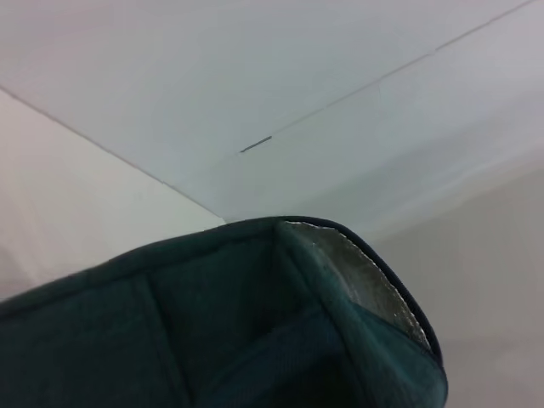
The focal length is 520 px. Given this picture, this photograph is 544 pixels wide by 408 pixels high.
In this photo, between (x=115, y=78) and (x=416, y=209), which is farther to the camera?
(x=416, y=209)

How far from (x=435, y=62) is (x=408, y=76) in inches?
1.33

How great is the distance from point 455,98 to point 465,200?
2.286 ft

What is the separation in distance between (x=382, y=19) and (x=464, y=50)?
0.165 meters

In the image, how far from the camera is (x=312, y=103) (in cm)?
60.1

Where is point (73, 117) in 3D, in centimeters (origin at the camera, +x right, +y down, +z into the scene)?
(-17.6, -8.1, 47.7)

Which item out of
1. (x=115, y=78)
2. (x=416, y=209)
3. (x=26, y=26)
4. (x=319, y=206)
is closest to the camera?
(x=26, y=26)

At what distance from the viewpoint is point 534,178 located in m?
1.358

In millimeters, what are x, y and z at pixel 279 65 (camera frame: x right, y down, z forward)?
(12, -139, 509)

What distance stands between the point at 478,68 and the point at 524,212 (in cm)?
82.3

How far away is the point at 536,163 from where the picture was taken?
4.101 feet

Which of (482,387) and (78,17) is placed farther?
(482,387)

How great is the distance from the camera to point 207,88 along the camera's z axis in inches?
19.90

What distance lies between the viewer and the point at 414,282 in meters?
1.419

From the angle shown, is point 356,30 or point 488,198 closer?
point 356,30

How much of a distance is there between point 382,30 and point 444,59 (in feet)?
0.447

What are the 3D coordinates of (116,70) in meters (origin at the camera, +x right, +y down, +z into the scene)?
(-0.126, -0.114, 0.436)

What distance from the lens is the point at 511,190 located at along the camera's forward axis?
54.04 inches

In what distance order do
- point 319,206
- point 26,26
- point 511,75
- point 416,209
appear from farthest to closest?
point 416,209
point 319,206
point 511,75
point 26,26

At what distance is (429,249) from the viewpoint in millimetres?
1418

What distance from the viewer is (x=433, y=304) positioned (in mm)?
1404

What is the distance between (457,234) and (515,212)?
0.152 meters

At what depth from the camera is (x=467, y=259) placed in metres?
1.392
